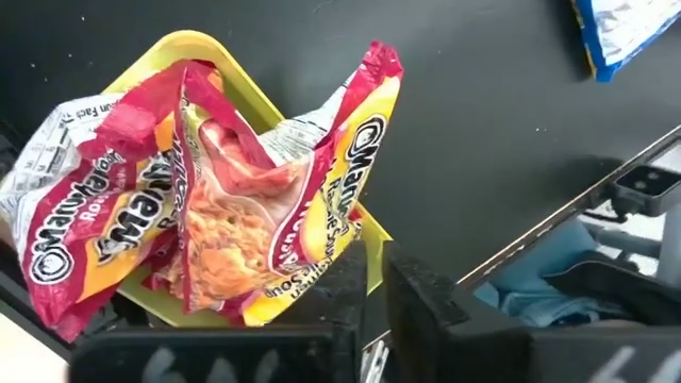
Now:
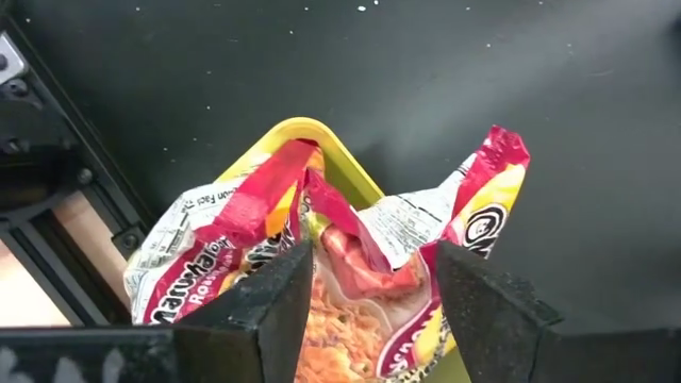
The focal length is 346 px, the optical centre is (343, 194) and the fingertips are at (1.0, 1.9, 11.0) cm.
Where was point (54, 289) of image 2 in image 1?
out of view
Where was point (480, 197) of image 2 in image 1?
[362, 108]
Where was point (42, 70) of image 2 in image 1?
out of view
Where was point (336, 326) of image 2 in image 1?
[227, 228]
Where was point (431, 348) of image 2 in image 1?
[321, 245]
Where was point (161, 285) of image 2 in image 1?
[44, 205]
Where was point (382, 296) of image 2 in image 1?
[260, 194]
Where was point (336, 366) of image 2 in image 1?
[233, 265]
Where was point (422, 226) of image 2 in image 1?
[310, 136]
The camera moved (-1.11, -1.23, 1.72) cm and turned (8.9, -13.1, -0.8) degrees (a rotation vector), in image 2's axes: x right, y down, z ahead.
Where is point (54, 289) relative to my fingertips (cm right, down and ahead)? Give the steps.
In image 1: out of view, so can't triangulate
Estimated depth ≈ 20.2 cm
Right of the camera ≈ -17.1 cm
Down from the camera ≈ 5.7 cm
Offset = (right, down, depth) − fingertips = (-17.1, 5.7, 20.2) − (1.0, 1.9, 11.0) = (-18.1, 3.8, 9.2) cm
Between the fingers? no
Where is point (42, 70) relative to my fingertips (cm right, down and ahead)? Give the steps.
In image 1: out of view, so can't triangulate
Estimated depth ≈ 19.3 cm
Right of the camera ≈ -17.1 cm
Down from the camera ≈ -7.0 cm
Offset = (right, down, depth) − fingertips = (-17.1, -7.0, 19.3) − (1.0, 1.9, 11.0) = (-18.1, -8.9, 8.3) cm
Between the fingers? no
